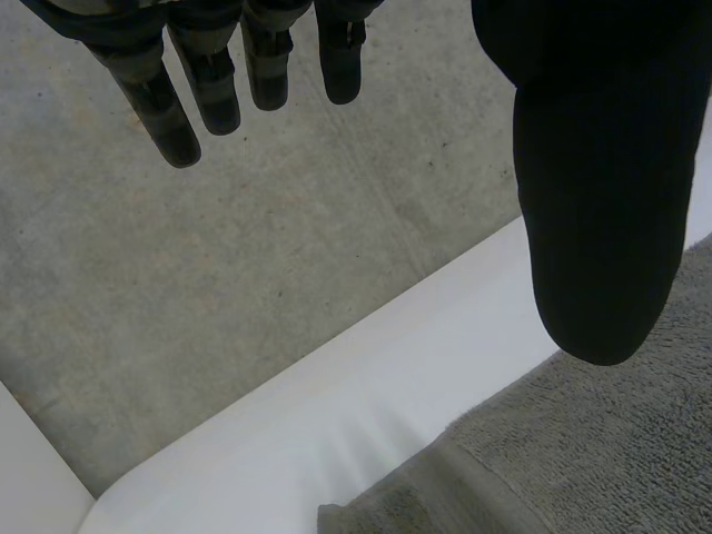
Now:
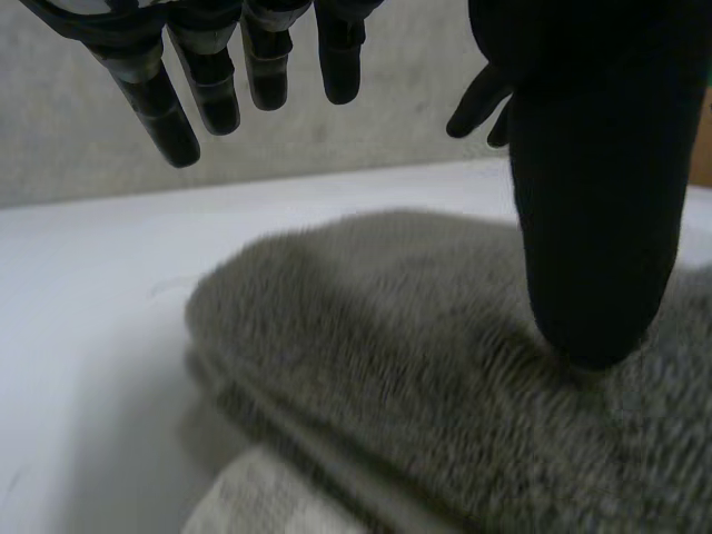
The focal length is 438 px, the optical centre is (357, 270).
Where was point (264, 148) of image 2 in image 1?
[404, 190]
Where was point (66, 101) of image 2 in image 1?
[238, 201]
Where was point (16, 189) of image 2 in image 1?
[216, 286]
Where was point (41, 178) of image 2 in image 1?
[233, 272]
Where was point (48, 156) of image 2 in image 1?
[234, 251]
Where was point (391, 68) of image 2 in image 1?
[500, 78]
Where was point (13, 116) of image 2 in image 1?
[204, 226]
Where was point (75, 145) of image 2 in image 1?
[251, 236]
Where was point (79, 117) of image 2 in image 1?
[250, 211]
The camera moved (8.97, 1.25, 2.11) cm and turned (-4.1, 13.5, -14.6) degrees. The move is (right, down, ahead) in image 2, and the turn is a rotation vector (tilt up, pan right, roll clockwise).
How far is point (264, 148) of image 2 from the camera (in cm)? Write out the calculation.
Same point in image 1: (404, 190)
Lens distortion: small
Corrected for the turn = (404, 190) rotated by (4.1, -13.5, 14.6) degrees = (324, 159)
Shift in x = 324 - 264 = 60 px
Pixels from centre = 324 - 357 = -33 px
Depth = (focal length · move right - pixels from centre · move ahead) / shift = (438 · 8.97 - (-33) · 2.11) / 60 = (3928.86 - (-69.63)) / 60 = 3998.49 / 60 = 66.6 cm
